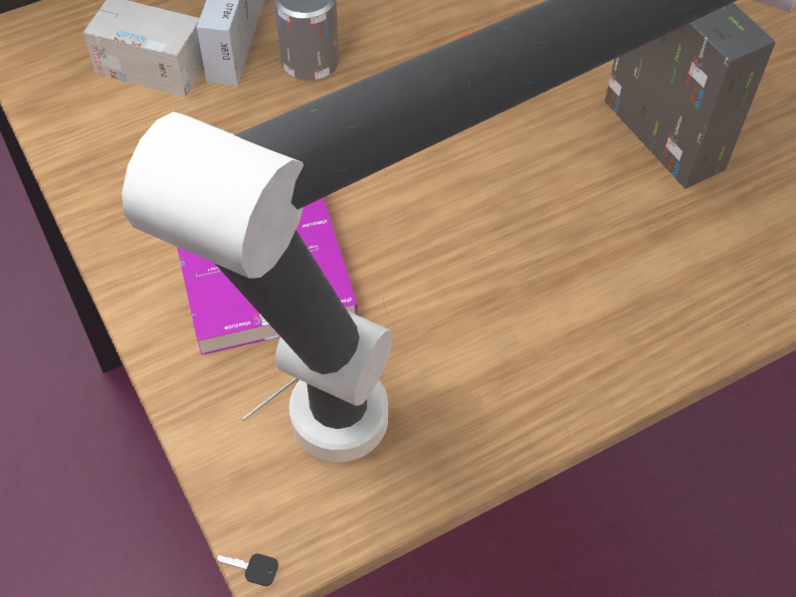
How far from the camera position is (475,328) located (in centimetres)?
116.7

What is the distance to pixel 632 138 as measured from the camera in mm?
1322

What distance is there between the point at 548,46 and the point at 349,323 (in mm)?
299

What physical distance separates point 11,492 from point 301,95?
3.517 ft

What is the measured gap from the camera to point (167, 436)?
3.585 ft

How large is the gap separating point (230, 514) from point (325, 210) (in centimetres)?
35.9

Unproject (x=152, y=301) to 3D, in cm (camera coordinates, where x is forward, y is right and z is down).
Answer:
(118.3, -26.5, 0.4)

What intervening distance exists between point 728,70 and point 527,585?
1.095m

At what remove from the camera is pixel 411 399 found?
111.8 cm

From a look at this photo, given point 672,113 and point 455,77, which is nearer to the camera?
point 455,77

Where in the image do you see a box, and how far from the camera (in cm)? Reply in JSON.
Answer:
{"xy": [145, 46], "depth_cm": 130.3}

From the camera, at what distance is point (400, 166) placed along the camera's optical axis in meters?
1.293

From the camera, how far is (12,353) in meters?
2.178

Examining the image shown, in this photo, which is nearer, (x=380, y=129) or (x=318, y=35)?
(x=380, y=129)

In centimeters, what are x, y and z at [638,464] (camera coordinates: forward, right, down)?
(205.5, 45.1, 31.1)

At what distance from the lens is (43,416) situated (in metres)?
2.101

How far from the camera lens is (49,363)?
216.6 centimetres

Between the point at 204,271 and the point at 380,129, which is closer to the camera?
the point at 380,129
